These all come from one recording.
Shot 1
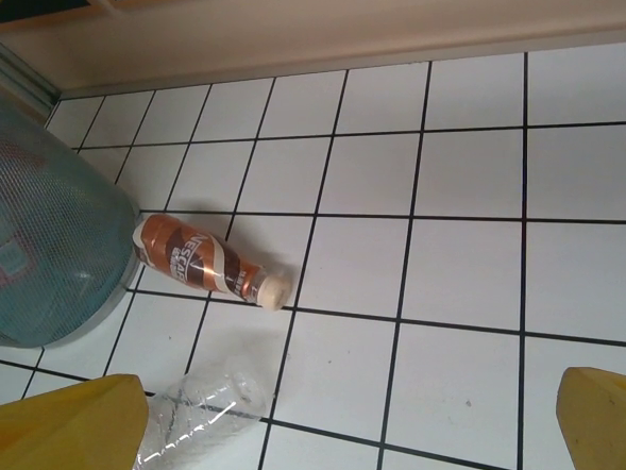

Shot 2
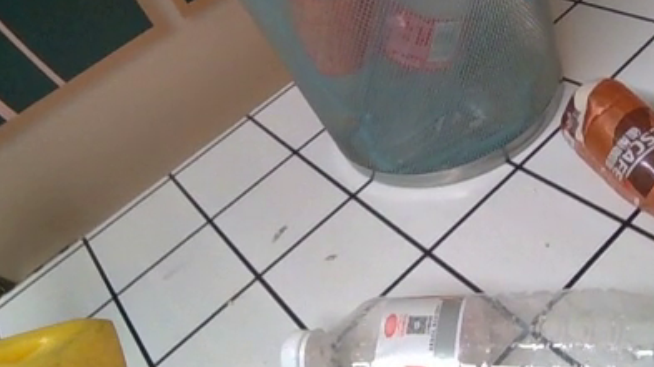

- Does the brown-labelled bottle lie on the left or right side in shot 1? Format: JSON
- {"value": "left"}
